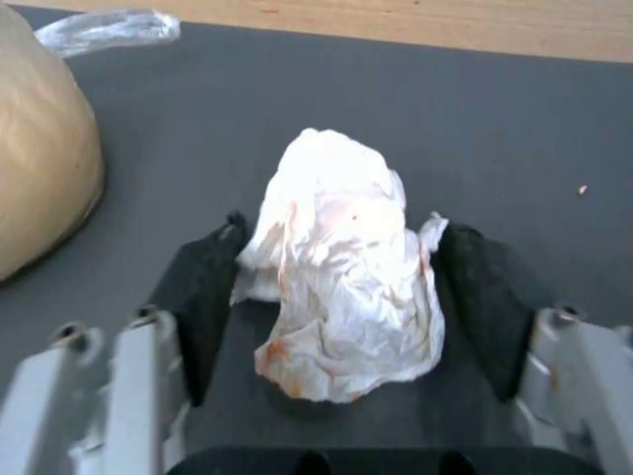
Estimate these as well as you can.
- the crumpled white tissue range from camera: 87 mm
- required jaw opening for the crumpled white tissue: 58 mm
